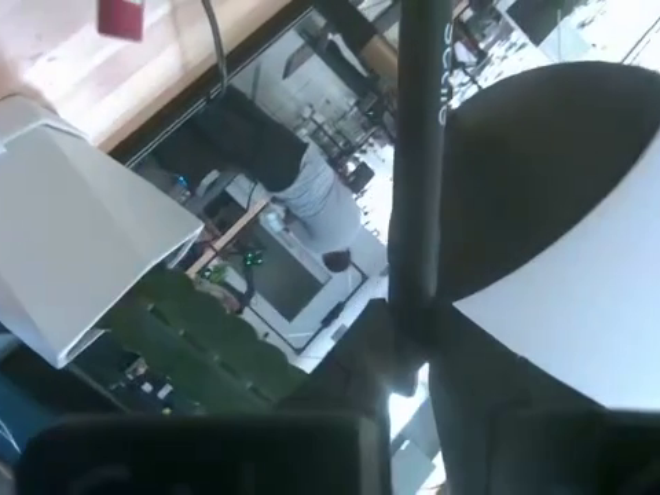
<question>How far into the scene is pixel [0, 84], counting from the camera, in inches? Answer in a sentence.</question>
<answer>From where the picture was taken, pixel [0, 84] is about 11.0 inches away.</answer>
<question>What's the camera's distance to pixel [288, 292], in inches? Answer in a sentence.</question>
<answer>The camera sees pixel [288, 292] at a depth of 146.0 inches.</answer>
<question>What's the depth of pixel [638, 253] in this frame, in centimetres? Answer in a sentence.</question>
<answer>Relative to the camera, pixel [638, 253] sits at a depth of 16.4 centimetres.</answer>
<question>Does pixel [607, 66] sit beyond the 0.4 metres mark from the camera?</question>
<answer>No</answer>
